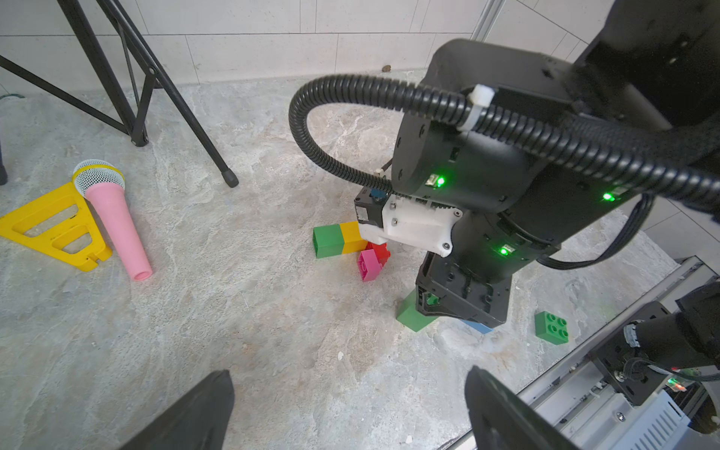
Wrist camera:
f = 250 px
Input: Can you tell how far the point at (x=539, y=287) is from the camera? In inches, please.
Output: approximately 15.6 in
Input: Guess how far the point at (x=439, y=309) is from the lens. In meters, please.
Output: approximately 0.241 m
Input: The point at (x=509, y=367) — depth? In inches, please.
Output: approximately 12.7 in
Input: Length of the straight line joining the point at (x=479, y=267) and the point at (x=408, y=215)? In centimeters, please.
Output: approximately 7.1 cm
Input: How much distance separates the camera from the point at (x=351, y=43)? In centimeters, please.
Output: approximately 62.0 cm
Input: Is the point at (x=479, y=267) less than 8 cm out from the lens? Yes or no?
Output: no
